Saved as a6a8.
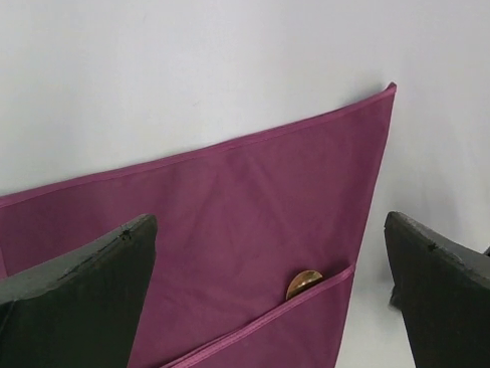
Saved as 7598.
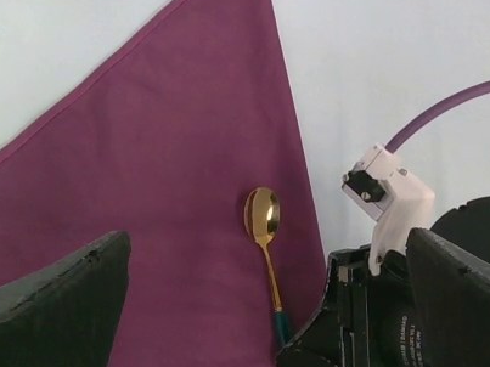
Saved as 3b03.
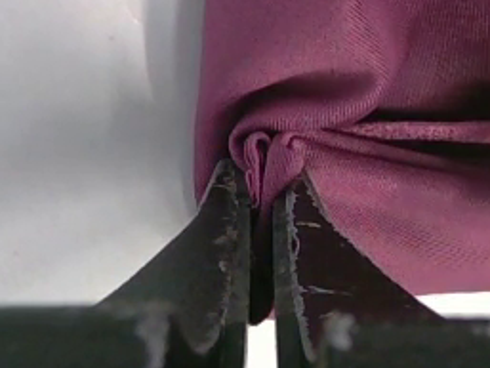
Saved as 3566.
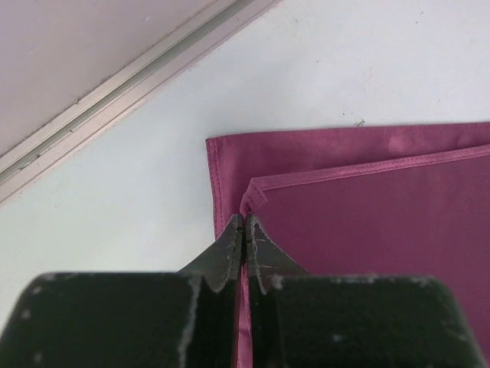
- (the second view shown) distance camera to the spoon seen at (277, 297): 395mm.
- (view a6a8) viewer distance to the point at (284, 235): 399mm.
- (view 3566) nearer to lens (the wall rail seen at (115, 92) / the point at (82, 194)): The point at (82, 194).
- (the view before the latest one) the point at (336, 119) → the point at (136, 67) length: 41mm.
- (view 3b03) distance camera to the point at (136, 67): 144mm.
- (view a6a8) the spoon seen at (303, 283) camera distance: 391mm.
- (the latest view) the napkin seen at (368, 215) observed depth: 223mm.
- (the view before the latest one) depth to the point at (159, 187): 154mm.
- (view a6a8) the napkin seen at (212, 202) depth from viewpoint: 380mm.
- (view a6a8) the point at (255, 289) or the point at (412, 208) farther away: The point at (412, 208).
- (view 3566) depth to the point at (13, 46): 158mm.
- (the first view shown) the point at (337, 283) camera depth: 402mm.
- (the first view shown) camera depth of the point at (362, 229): 432mm.
